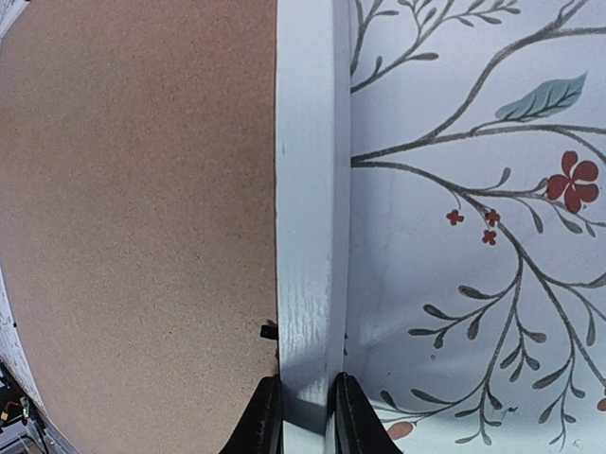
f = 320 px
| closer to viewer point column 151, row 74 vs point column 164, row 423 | point column 151, row 74 |
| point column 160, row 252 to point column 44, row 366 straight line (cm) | 21.6 |
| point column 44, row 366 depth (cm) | 19.3 |
